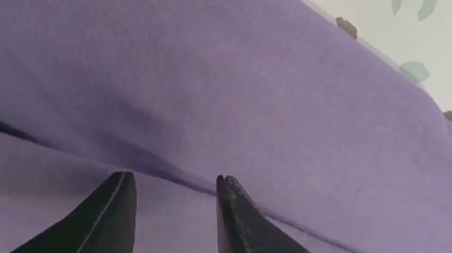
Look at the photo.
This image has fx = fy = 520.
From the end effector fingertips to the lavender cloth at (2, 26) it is 2.6 inches.
